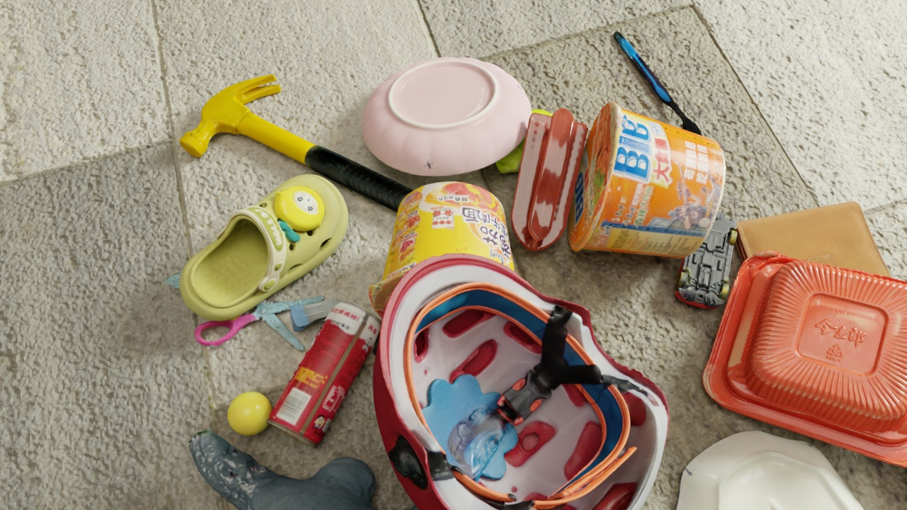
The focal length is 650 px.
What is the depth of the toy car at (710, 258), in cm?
66.5
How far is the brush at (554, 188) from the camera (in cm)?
67.2
